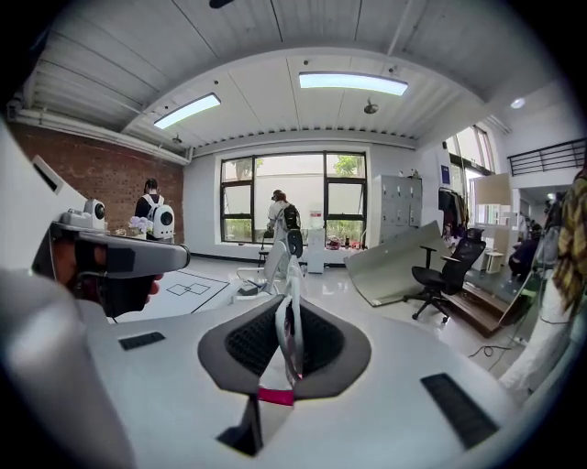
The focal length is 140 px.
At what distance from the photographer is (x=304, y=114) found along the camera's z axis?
2.012 m

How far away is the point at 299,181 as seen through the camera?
3.079m

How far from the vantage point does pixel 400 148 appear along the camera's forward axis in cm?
235.6

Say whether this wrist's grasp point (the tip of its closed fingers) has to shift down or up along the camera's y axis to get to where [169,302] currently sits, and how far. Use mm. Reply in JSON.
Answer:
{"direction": "down", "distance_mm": 217}

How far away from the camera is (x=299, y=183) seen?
3082mm

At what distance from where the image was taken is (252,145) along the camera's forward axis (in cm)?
275.9

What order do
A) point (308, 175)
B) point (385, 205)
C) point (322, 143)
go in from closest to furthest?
point (385, 205)
point (322, 143)
point (308, 175)

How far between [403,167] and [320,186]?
1930 mm

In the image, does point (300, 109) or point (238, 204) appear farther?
point (238, 204)

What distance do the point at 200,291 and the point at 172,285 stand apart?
165 mm

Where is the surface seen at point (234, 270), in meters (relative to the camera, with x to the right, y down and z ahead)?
(-1.110, 0.842, 2.601)

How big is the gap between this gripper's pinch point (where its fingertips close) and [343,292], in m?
2.064

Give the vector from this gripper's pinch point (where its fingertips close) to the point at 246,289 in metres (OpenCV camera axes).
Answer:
(-0.362, 0.458, 0.983)

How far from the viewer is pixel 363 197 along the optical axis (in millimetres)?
2865

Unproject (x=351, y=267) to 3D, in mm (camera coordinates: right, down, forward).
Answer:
(996, 621, 2088)

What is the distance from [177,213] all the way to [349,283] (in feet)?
14.007

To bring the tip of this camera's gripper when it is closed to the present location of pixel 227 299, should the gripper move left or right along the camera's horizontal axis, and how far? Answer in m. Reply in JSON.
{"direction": "left", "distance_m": 0.236}

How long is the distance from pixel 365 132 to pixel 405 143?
977mm

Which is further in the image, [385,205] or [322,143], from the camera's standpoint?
[322,143]

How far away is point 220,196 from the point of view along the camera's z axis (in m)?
3.328

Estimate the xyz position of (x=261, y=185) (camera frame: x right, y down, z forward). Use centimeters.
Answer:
(-67.2, -103.5, 320.6)

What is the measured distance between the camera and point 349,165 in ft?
9.369

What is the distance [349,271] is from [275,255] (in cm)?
150.5

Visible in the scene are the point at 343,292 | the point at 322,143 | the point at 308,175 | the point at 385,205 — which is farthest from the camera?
the point at 308,175

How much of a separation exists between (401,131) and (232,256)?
4.660 m

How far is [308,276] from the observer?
241.9cm

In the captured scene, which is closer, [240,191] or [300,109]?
[300,109]
